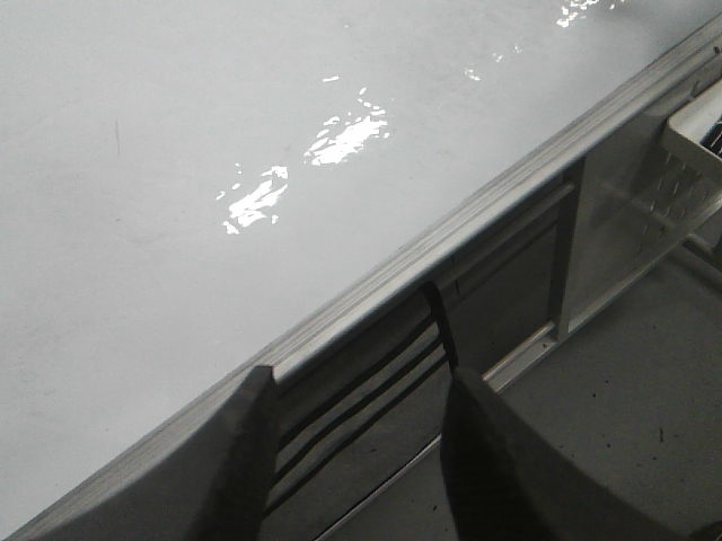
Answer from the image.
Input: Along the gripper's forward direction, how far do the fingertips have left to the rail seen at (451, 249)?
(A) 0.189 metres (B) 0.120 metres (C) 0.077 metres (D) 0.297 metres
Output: A
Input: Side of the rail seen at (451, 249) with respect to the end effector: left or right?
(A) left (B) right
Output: B
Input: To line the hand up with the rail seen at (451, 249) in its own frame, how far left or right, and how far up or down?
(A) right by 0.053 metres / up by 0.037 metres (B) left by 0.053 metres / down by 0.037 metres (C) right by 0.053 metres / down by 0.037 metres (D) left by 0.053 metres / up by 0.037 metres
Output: C
